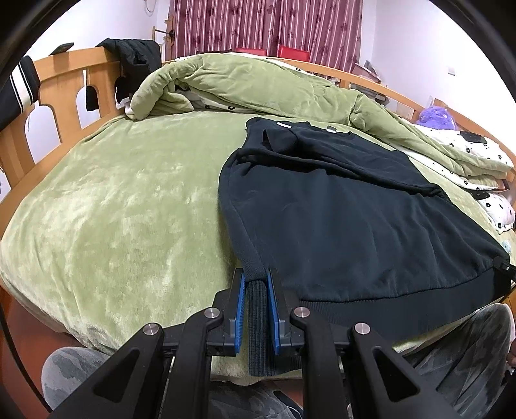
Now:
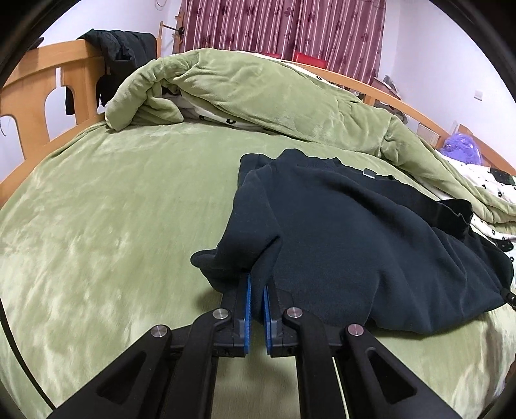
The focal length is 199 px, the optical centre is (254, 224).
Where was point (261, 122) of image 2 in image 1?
[254, 107]
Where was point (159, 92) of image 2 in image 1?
[173, 88]
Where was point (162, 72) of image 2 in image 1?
[176, 73]
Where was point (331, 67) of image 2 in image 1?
[313, 57]
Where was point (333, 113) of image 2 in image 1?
[309, 96]
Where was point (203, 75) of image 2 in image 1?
[208, 74]
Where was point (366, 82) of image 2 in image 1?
[348, 68]
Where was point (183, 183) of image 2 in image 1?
[208, 141]
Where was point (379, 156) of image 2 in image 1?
[349, 125]
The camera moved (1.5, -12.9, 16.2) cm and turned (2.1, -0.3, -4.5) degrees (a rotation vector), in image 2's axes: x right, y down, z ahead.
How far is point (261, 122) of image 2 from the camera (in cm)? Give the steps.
Match in image 1: (254, 107)
Lens distortion: too large to triangulate
Estimated depth ≈ 48.8 cm
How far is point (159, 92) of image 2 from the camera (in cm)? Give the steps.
Match in image 1: (173, 88)
Lens distortion: too large to triangulate
Estimated depth ≈ 45.0 cm
